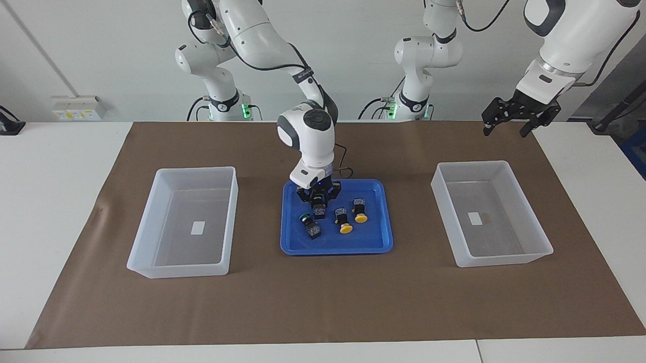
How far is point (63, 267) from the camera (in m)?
0.875
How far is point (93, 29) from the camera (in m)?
1.532
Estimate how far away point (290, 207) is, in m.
1.001
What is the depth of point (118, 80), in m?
1.760
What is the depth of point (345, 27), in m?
1.582
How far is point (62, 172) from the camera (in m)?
1.071
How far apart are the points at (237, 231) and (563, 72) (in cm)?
87.5
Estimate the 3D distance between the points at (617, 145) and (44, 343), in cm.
197.6
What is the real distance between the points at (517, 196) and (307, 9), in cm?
123.4
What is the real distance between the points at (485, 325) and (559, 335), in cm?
19.4
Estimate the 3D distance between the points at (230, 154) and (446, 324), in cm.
88.0
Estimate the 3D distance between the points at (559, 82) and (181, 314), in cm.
98.8
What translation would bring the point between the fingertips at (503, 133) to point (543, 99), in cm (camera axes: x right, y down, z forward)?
-4.3, -3.2, -19.7
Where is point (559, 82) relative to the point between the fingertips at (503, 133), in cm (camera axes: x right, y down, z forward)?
-1.7, -6.1, -20.1
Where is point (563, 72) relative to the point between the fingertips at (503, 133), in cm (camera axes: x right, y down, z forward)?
-1.1, -7.8, -20.2
